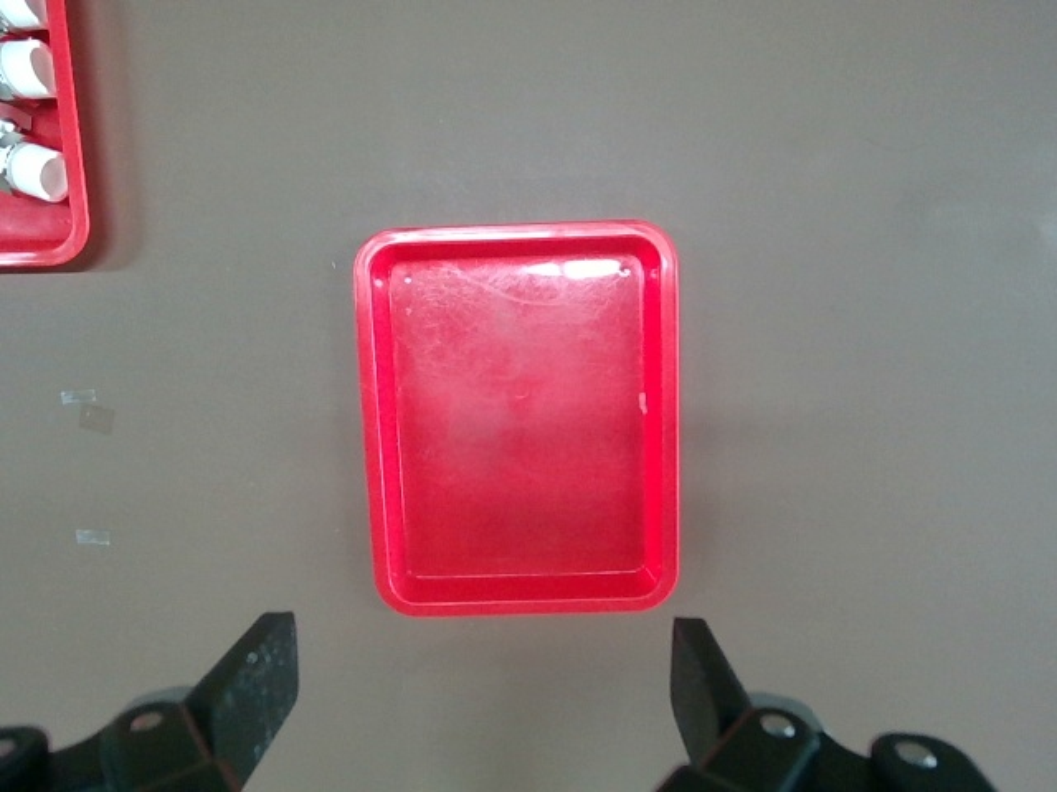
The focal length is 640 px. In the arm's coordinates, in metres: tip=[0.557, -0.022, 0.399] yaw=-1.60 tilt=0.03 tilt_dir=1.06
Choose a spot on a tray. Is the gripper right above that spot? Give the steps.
Tray: pixel (519, 345)
Where the gripper would land: (527, 419)
Gap right in the picture ≈ -0.006 m
Gap up in the picture ≈ 0.065 m
Picture right, in the arm's axes = (cos(yaw), sin(yaw)) = (cos(-1.60), sin(-1.60)) = (-0.029, -1.000)
Picture up, in the arm's axes = (-sin(yaw), cos(yaw)) = (1.000, -0.029)
Move = gap right * picture right + gap up * picture up = -0.006 * (-0.029, -1.000) + 0.065 * (1.000, -0.029) = (0.065, 0.004) m
Target = tip + move = (0.557, -0.022) + (0.065, 0.004) = (0.622, -0.018) m
Distance to move = sqrt(0.065^2 + 0.004^2) = 0.065 m
Lined up (within 0.02 m)? 0.065 >= 0.02, so no
